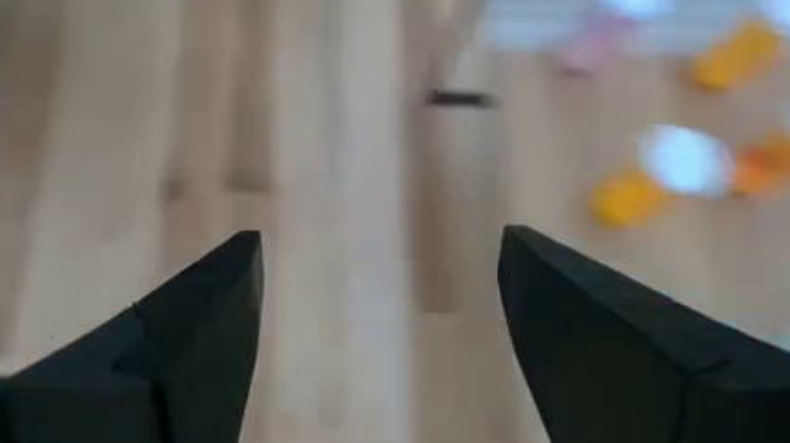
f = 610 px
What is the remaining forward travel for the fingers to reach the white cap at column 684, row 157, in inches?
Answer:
The remaining forward travel before the fingers are even with the white cap at column 684, row 157 is 4.6in.
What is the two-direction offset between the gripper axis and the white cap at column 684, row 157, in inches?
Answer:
The in-plane displacement from the gripper axis to the white cap at column 684, row 157 amounts to 4.9in to the right and 1.0in down.
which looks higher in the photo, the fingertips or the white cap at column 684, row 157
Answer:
The white cap at column 684, row 157 is higher in the photo.
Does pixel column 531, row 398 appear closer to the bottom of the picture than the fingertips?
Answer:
Yes.
